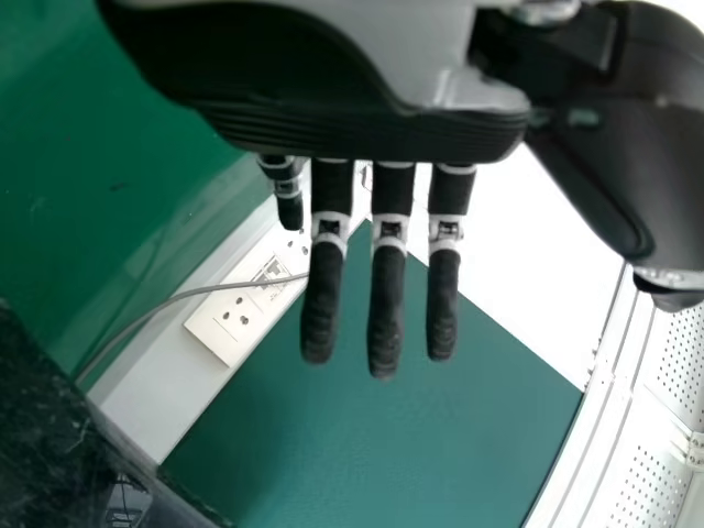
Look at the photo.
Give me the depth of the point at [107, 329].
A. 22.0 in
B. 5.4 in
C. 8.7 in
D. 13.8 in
D.
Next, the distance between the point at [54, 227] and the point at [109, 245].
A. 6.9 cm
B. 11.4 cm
A.
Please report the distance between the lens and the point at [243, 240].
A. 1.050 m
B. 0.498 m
B.
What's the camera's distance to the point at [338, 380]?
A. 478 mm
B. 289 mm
A.
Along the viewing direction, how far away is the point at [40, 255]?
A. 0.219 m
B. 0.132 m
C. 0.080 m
A.
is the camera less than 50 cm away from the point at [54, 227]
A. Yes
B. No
A.
